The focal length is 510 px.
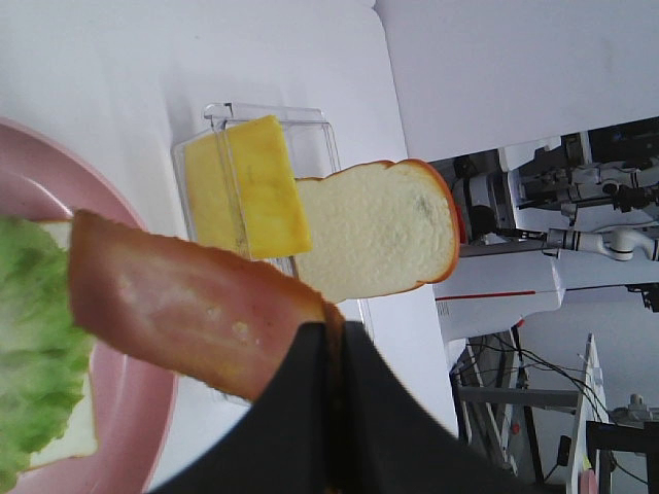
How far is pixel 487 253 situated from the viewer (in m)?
1.821

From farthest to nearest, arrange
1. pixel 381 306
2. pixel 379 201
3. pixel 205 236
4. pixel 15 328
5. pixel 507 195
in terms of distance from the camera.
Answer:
pixel 507 195
pixel 381 306
pixel 379 201
pixel 205 236
pixel 15 328

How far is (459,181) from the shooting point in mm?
3255

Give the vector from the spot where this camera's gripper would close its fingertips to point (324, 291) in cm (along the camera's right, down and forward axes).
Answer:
(-0.2, 2.2, 28.4)

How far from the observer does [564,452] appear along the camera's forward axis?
1.681 m

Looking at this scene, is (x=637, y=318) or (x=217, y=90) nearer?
(x=217, y=90)

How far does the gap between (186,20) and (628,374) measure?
3.630 metres

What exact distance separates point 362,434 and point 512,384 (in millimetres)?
3765

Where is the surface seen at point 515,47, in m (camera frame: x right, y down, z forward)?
(0.220, -0.208, 0.602)

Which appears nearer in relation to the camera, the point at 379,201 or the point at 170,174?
the point at 170,174

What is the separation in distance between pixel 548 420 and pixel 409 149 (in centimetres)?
386.6

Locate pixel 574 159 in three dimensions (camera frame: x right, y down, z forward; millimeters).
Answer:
(1307, -348, 2719)

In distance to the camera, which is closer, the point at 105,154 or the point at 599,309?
the point at 105,154

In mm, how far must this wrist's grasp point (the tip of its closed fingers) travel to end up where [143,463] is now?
180

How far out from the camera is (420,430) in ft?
0.243

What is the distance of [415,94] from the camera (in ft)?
2.179

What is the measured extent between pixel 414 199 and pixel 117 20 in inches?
8.88

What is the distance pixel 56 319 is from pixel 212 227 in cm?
11.5

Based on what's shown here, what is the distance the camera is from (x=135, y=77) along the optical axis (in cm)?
31.5

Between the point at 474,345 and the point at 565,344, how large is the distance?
30.28 inches

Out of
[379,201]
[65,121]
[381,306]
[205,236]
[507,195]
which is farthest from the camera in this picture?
[507,195]

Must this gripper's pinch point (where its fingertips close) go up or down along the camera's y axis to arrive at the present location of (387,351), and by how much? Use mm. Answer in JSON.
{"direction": "down", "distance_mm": 106}

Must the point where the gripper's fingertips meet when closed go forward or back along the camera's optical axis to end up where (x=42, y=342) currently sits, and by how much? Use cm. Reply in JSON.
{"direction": "forward", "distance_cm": 9.6}

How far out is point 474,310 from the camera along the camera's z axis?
190.3 centimetres

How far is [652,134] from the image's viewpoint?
8.252 ft

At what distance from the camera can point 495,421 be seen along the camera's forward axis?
323.0 centimetres

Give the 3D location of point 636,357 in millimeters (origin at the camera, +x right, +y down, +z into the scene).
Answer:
(1915, 825, 3179)
